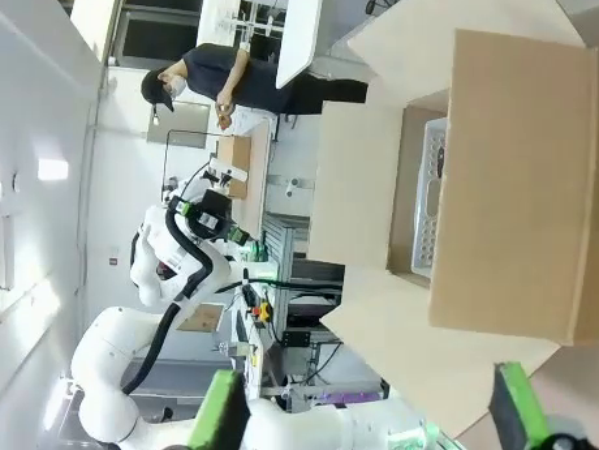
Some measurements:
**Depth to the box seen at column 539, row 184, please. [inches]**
approx. 13.9 in

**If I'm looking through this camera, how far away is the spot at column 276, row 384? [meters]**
approx. 2.331 m

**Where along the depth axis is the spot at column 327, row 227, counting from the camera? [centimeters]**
approx. 74.7 cm

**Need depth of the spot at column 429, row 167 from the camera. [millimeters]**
approx. 662 mm

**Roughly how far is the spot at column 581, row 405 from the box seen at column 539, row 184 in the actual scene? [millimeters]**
approx. 250 mm

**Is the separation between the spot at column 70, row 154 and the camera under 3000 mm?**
no

